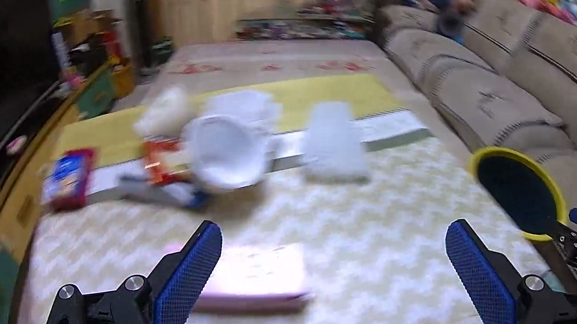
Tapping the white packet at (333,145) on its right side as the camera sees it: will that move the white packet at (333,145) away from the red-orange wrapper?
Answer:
No
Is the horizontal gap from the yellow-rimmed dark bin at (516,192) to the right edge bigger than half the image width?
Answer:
No
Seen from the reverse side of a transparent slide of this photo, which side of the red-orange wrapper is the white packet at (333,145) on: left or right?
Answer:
Left
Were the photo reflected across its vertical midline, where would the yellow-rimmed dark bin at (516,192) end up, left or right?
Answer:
Left
